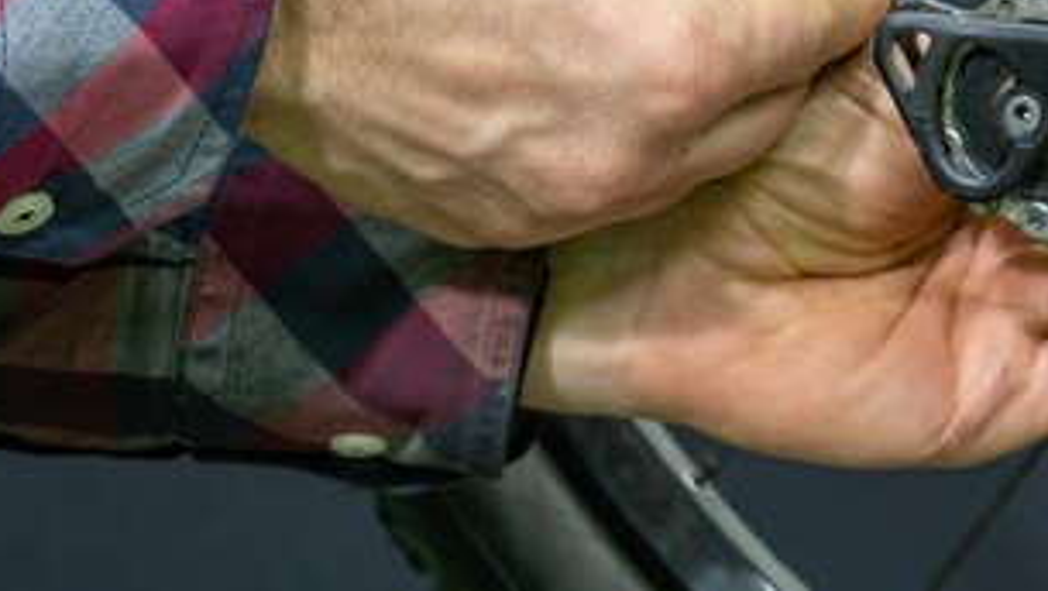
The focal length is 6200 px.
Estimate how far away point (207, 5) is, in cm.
115.2
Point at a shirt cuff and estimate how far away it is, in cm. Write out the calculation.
Pixel: (352, 335)
Endpoints: (197, 276), (513, 396)
Apparent size = √((513 − 197)² + (396 − 276)²) = 338 px
Real size ≈ 7.1 cm
Distance = focal length × real size / apparent size = 6200 × 7.1 / 338 = 130.2 cm
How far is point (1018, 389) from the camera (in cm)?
126.7
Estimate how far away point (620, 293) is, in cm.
128.8
